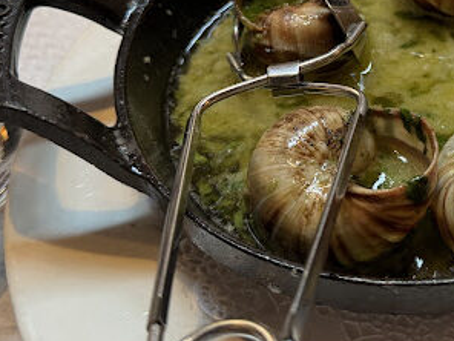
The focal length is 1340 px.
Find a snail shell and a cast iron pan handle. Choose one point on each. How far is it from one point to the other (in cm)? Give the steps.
Snail shell: at (312, 175), depth ≈ 32.9 cm
Cast iron pan handle: at (6, 43), depth ≈ 34.7 cm
Gap across the image ≈ 8.6 cm
Depth gap = 34.7 - 32.9 = 1.8 cm
Distance = sqrt(gap across the image^2 + depth gap^2) = sqrt(8.6^2 + 1.8^2) = 8.8 cm
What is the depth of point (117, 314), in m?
0.335
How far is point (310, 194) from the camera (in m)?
0.326
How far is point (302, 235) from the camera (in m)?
0.323
